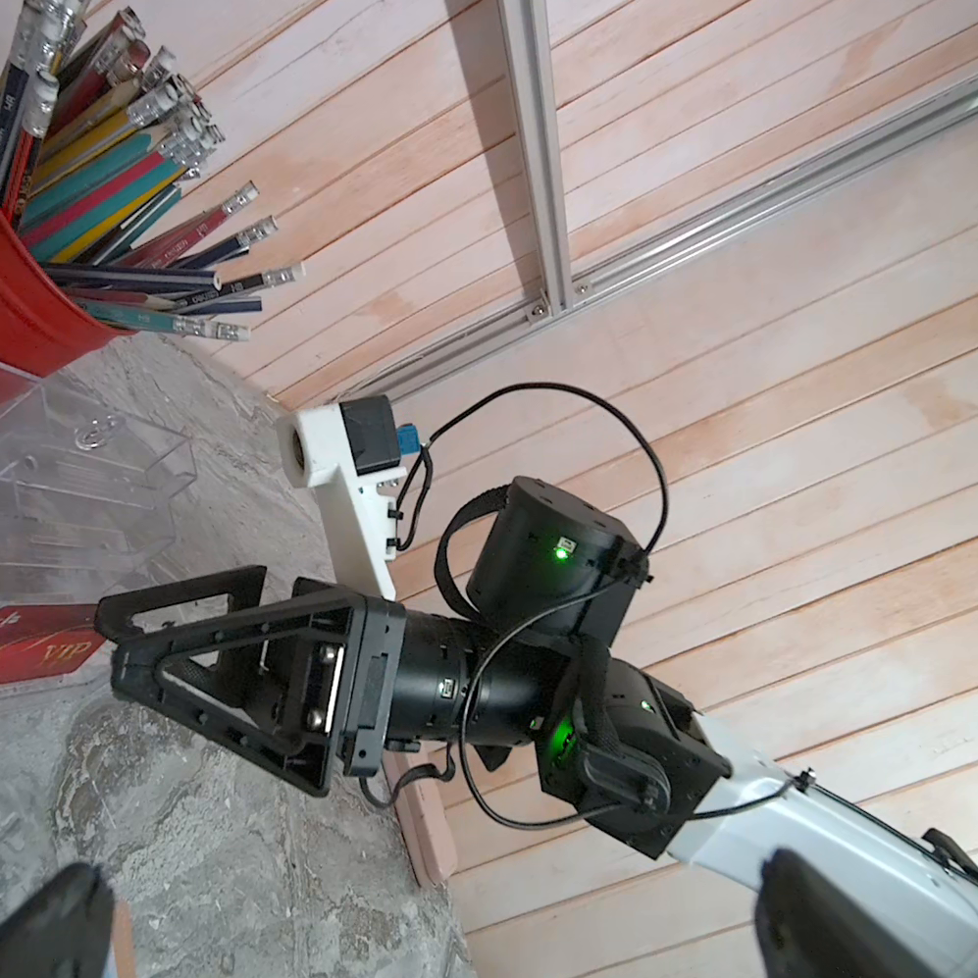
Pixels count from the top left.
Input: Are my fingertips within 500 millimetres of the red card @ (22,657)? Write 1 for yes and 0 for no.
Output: 1
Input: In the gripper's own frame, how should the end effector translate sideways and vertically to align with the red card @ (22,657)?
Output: left: 183 millimetres and down: 103 millimetres
